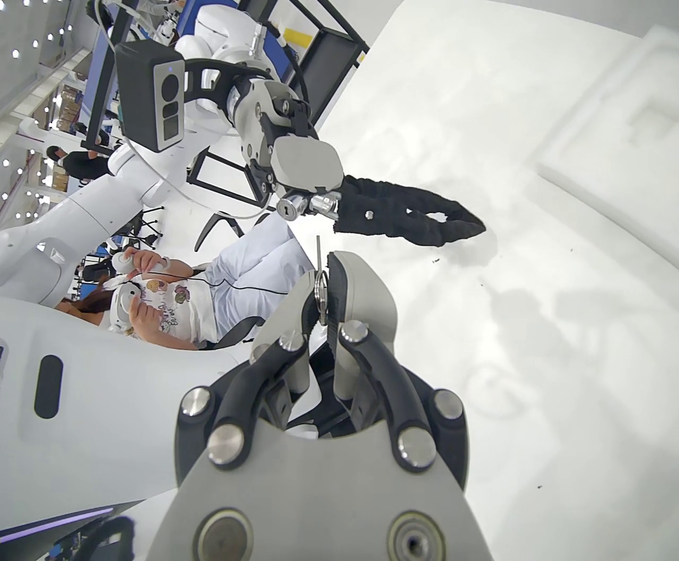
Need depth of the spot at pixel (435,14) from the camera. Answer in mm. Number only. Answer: 474
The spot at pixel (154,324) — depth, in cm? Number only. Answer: 77.7
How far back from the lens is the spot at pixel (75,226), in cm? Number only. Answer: 35.6
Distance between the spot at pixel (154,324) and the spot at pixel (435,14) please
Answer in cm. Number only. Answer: 107.9
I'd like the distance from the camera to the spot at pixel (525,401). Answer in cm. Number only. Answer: 31.1
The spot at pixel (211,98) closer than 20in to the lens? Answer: Yep
